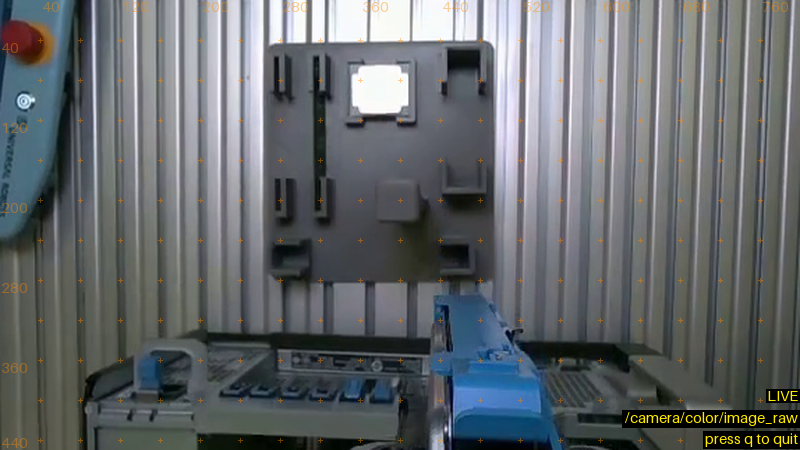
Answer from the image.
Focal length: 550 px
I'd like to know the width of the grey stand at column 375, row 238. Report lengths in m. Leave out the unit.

0.207

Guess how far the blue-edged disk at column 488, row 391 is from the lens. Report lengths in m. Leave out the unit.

0.119

